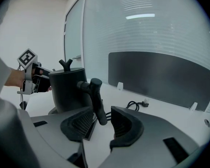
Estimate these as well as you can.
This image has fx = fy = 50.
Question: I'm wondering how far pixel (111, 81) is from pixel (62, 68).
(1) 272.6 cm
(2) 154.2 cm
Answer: (2)

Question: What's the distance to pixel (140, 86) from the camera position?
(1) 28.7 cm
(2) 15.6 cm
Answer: (1)

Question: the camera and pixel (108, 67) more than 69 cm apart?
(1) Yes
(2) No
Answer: (2)

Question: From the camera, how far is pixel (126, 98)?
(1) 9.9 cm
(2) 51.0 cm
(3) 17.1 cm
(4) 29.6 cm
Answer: (4)

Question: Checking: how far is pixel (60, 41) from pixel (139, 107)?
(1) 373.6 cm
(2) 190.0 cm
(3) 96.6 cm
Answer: (2)

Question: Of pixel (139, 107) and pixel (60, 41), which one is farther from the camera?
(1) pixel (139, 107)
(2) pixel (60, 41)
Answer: (2)

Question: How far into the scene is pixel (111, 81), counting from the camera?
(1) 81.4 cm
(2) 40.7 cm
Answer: (2)

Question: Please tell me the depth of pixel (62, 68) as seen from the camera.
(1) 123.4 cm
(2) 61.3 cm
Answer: (1)

